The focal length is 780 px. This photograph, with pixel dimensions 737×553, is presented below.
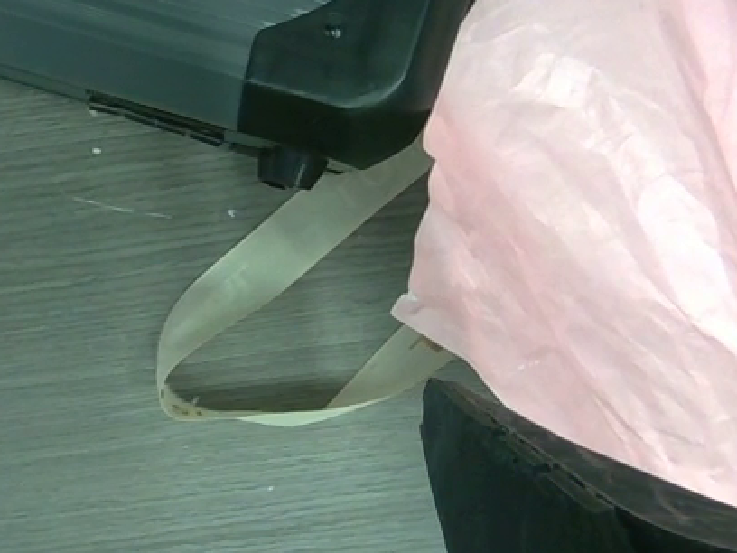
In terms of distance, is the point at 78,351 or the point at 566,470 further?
the point at 78,351

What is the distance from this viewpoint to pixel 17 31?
185 mm

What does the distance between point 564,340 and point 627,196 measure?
0.166 ft

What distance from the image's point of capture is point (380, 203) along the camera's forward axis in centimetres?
30.1

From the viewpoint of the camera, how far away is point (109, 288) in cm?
28.6

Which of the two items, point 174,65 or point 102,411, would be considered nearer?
point 174,65

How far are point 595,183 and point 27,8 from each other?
6.43 inches

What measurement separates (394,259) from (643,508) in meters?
0.220

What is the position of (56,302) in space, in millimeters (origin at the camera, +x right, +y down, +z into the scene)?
(-119, 10, 282)

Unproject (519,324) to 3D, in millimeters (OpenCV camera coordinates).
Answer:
(35, 12, 198)

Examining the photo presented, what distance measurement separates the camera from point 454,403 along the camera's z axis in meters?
0.134

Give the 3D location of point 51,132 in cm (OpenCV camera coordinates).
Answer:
(-11.9, -5.4, 27.8)

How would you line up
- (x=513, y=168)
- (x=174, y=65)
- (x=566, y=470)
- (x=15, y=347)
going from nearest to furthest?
1. (x=566, y=470)
2. (x=174, y=65)
3. (x=513, y=168)
4. (x=15, y=347)

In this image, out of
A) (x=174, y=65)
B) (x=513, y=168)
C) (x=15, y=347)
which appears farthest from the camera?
(x=15, y=347)

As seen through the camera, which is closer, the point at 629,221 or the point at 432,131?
the point at 432,131

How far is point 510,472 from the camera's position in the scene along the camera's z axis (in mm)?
110

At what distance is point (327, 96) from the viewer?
19.7 cm

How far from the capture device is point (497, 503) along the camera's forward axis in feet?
0.376

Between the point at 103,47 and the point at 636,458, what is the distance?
0.594ft

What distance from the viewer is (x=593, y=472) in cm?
10.2

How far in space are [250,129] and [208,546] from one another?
0.580 feet

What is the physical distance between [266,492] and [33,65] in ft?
0.603

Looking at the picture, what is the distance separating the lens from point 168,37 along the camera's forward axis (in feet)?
0.621
